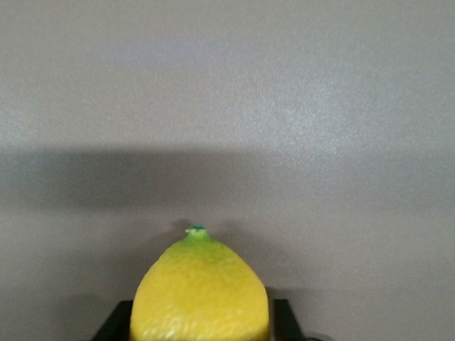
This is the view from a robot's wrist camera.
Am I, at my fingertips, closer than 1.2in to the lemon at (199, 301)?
Nope
